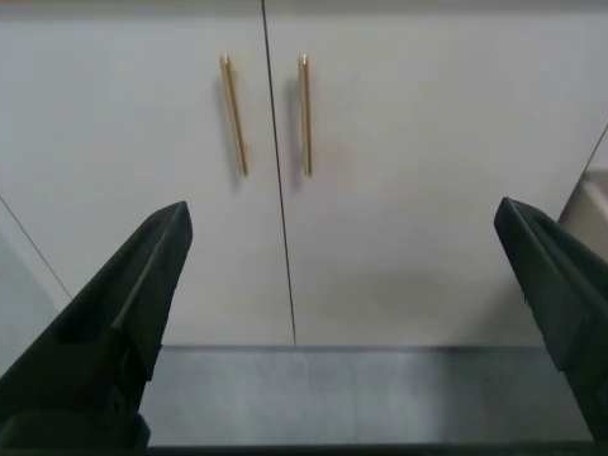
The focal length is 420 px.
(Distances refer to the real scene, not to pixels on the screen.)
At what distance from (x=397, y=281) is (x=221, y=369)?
47.2 cm

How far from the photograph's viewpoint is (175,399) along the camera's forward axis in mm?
895

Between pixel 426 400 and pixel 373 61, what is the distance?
72.1cm

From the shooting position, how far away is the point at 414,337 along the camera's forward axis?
0.839 m

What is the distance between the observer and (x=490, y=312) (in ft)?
2.539

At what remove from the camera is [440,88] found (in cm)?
46.5

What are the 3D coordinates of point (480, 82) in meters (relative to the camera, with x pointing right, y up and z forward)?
(0.197, 0.162, 0.460)

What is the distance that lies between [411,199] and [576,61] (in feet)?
0.807

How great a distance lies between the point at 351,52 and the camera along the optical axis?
438 millimetres

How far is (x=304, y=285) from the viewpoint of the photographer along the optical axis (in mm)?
719

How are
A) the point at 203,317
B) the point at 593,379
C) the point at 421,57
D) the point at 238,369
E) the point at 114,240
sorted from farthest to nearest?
the point at 238,369, the point at 203,317, the point at 114,240, the point at 421,57, the point at 593,379

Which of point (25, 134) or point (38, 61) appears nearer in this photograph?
point (38, 61)

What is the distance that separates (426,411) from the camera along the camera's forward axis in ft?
2.823

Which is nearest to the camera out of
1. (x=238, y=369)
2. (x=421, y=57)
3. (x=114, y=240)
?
(x=421, y=57)

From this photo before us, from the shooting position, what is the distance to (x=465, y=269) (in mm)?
686

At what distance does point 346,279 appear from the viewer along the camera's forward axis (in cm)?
70.7

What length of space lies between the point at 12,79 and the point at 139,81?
5.42 inches

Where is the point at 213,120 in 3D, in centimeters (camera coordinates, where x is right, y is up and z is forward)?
(-10.7, 12.6, 49.5)

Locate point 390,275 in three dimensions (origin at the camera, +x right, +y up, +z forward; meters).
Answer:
(0.146, -0.080, 0.698)

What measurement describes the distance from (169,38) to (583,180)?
568mm

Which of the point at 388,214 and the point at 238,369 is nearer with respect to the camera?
the point at 388,214

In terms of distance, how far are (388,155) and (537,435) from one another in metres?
0.688
